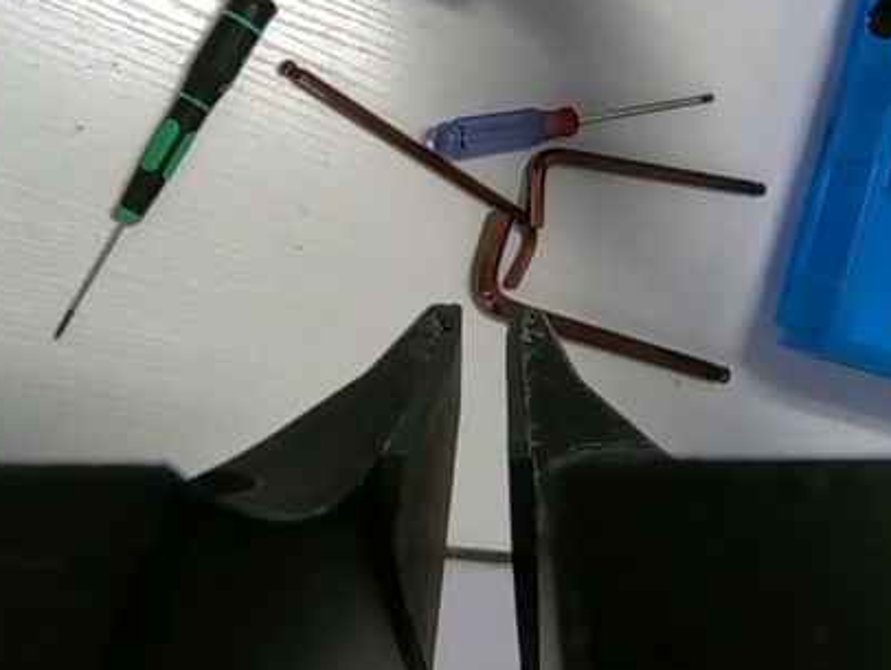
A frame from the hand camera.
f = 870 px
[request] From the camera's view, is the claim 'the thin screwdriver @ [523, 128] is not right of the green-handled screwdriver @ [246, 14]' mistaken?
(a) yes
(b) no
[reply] (a) yes
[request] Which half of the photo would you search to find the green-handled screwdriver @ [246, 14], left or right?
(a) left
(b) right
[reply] (a) left
